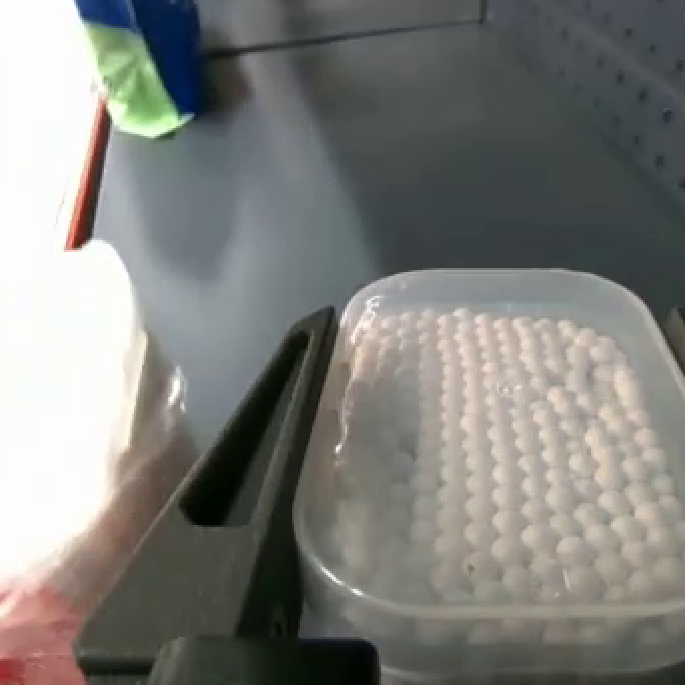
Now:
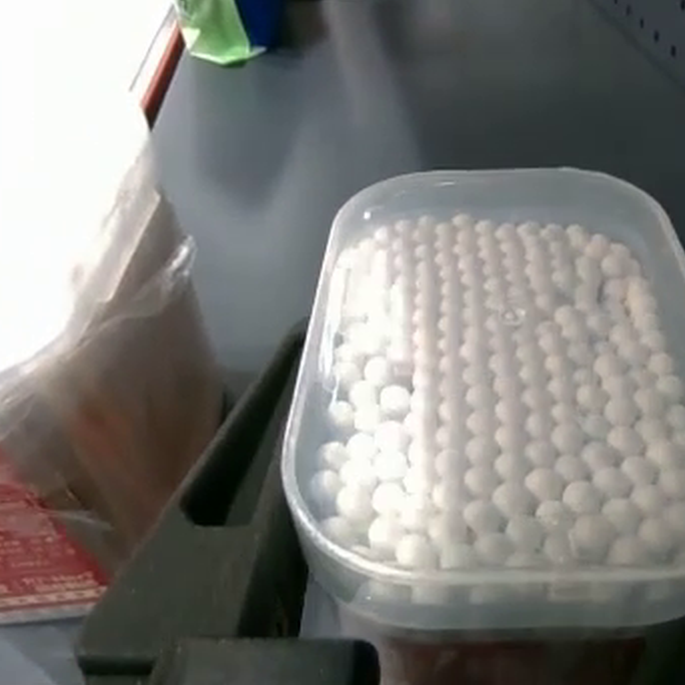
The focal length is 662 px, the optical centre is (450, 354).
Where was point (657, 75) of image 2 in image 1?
[567, 103]
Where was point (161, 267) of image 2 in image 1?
[159, 399]
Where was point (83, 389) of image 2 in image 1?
[118, 530]
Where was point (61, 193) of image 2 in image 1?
[62, 350]
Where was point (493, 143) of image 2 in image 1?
[424, 192]
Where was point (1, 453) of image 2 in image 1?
[60, 596]
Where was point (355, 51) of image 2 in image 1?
[280, 107]
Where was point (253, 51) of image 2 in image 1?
[181, 119]
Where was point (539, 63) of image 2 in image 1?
[457, 101]
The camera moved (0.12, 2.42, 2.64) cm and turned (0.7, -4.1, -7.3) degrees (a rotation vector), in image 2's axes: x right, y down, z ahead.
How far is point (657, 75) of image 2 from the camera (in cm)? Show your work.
Same point in image 1: (567, 103)
Lens distortion: small
Corrected for the turn = (567, 103) rotated by (-0.7, 4.1, 7.3) degrees = (647, 128)
Parallax in y = 128 − 75 = 53 px
Pixels from centre = 128 − 354 = -226 px
Depth = (focal length × move down − pixels from centre × move ahead) / parallax = (662 × 2.42 − (-226) × 2.64) / 53 = (1602.04 − (-596.64)) / 53 = 2198.68 / 53 = 41.5 cm
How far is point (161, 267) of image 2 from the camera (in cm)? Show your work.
Same point in image 1: (159, 399)
Lens distortion: small
Corrected for the turn = (159, 399) rotated by (-0.7, 4.1, 7.3) degrees = (210, 372)
Parallax in y = 372 − 267 = 105 px
Pixels from centre = 372 − 354 = 18 px
Depth = (focal length × move down − pixels from centre × move ahead) / parallax = (662 × 2.42 − 18 × 2.64) / 105 = (1602.04 − 47.52) / 105 = 1554.52 / 105 = 14.8 cm
